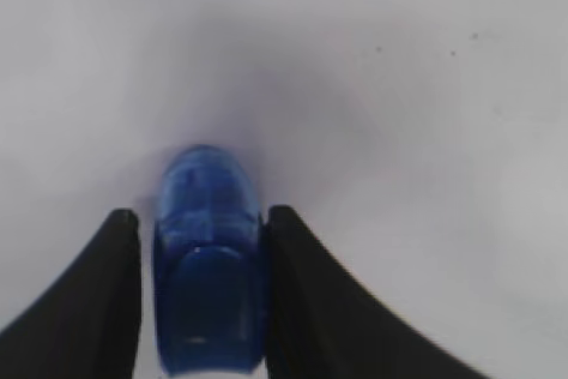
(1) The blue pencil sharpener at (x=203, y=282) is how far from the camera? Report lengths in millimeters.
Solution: 98 mm.
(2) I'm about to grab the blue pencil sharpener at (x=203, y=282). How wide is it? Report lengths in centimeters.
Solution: 2 cm.
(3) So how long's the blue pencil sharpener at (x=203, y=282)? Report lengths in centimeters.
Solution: 4 cm.
